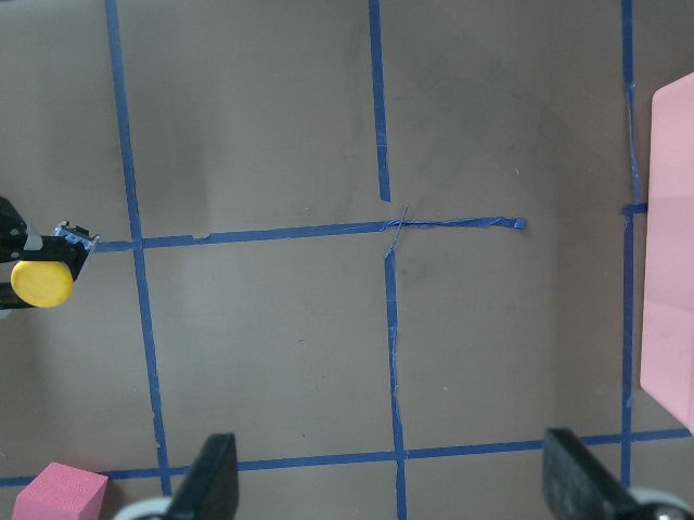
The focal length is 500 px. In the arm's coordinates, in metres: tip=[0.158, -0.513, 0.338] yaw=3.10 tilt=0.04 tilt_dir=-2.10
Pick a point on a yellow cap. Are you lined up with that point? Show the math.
Yellow cap: pixel (41, 284)
Where the gripper would land: (358, 298)
Offset right in the picture ≈ -0.222 m
Offset up in the picture ≈ 0.036 m
Picture right, in the arm's axes = (cos(yaw), sin(yaw)) = (cos(3.10), sin(3.10)) = (-0.999, 0.042)
Picture up, in the arm's axes = (-sin(yaw), cos(yaw)) = (-0.042, -0.999)
Move = offset right · picture right + offset up · picture up = -0.222 · (-0.999, 0.042) + 0.036 · (-0.042, -0.999) = (0.220, -0.045) m
Goal = tip + move = (0.158, -0.513) + (0.220, -0.045) = (0.378, -0.558) m
Distance to move = √(0.220² + (-0.045)²) = 0.225 m
Lined up (within 0.02 m)? 0.225 ≥ 0.02, so no
